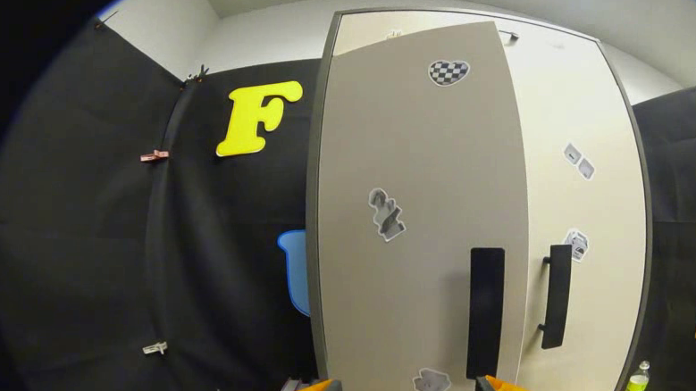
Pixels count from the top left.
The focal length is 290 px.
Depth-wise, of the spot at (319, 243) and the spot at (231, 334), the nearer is the spot at (319, 243).
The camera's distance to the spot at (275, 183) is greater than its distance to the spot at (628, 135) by 26 inches.
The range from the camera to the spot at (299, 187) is 36 inches.
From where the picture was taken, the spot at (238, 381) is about 30 inches away.
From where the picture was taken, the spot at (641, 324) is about 8 inches away.
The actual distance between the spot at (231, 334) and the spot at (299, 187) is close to 24 inches.
